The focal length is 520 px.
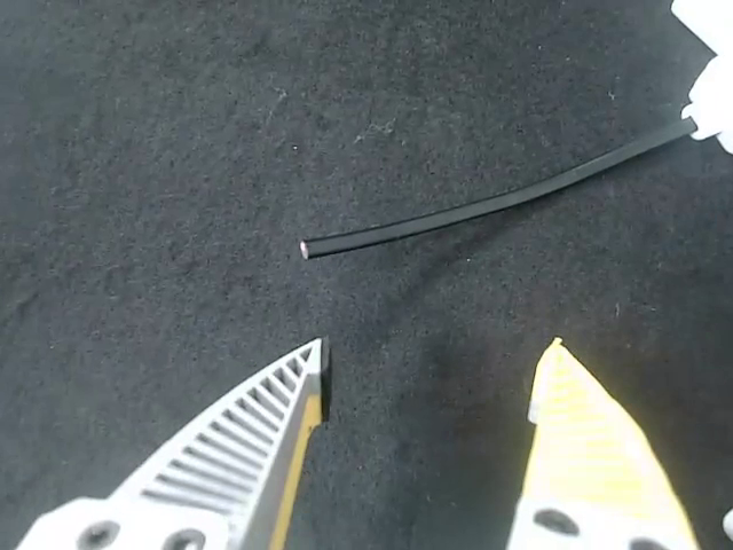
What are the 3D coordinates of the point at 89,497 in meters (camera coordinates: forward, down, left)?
(0.165, 0.072, 0.084)

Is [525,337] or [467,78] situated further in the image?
[467,78]

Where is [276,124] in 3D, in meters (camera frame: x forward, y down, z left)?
(0.193, -0.054, 0.029)

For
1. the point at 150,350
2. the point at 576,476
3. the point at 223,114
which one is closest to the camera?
the point at 576,476

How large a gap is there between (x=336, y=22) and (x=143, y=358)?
143 millimetres

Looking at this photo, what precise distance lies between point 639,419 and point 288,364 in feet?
0.335

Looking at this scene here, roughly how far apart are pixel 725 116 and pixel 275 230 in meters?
0.144

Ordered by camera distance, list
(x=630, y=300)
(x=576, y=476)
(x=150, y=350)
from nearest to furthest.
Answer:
(x=576, y=476), (x=630, y=300), (x=150, y=350)

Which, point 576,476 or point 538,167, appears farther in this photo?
point 538,167

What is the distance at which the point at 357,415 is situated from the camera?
6.26 inches

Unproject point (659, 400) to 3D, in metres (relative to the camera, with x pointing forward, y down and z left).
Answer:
(0.147, 0.037, -0.085)

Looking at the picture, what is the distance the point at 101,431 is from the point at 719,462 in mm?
184

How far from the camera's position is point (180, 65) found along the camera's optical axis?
20.8 cm

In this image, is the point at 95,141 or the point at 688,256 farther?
the point at 95,141

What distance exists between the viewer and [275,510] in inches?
3.49

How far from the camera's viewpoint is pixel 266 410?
0.099 meters

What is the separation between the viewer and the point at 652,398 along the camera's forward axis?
0.147m

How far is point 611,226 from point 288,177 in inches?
4.25

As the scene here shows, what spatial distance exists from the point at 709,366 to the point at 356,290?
104 millimetres

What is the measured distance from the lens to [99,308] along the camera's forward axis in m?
0.183

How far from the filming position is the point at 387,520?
15.0 centimetres

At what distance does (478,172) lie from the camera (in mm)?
175

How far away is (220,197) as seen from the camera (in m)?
0.188
